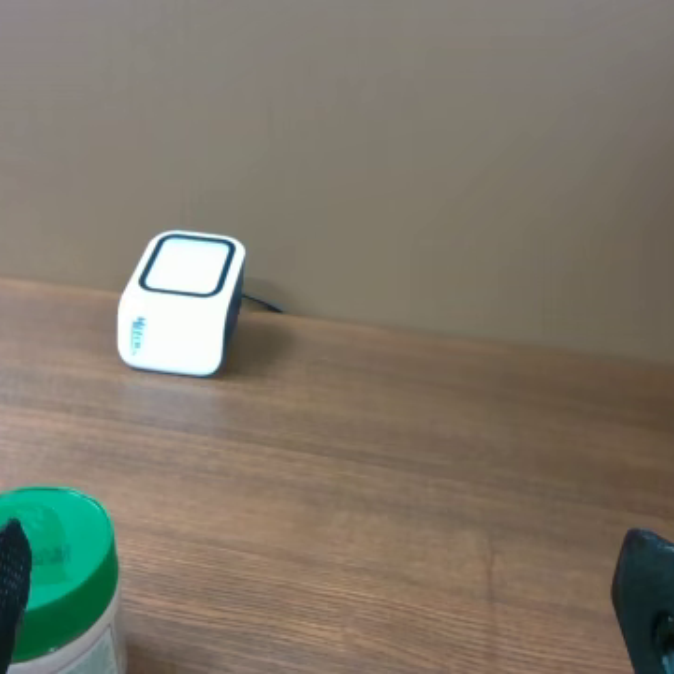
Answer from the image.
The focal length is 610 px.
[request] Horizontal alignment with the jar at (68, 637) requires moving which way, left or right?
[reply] Left.
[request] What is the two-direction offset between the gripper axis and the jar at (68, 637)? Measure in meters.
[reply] Left: 0.085 m, then down: 0.105 m.
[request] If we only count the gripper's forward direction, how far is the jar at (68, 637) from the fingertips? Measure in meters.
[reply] Approximately 0.069 m.
